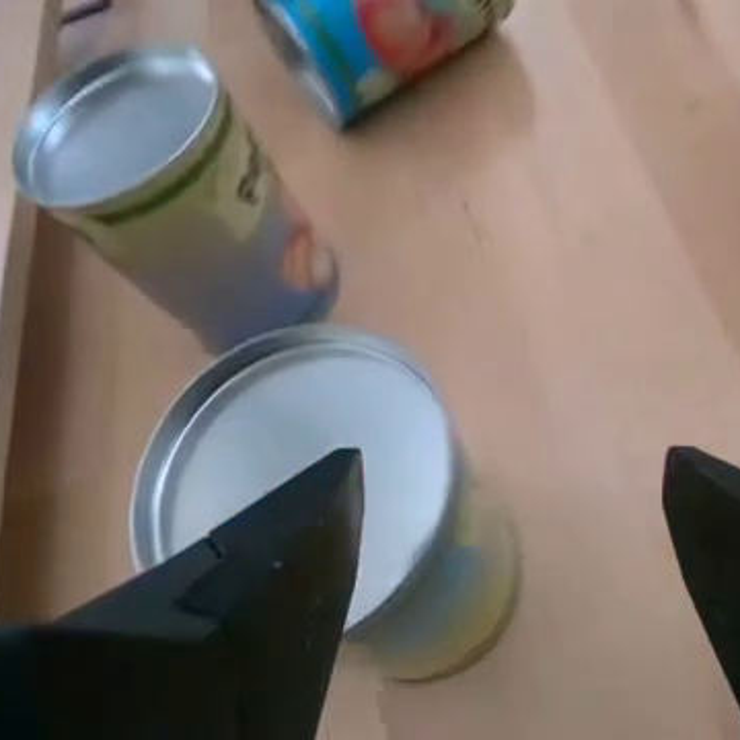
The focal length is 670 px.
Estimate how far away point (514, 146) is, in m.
0.292
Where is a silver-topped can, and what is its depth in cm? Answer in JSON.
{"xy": [142, 163], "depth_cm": 18.9}
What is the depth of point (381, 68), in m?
0.289
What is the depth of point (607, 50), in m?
0.307
